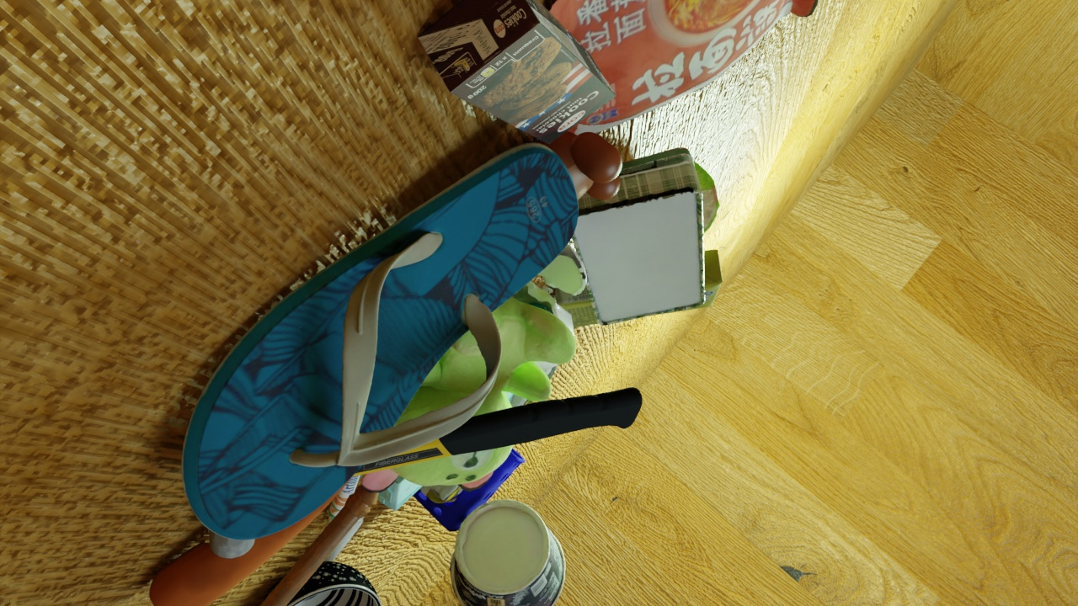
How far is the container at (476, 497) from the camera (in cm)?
91.4
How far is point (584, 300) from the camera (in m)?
0.844
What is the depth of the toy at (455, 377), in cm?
61.4
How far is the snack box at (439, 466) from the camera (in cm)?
74.6
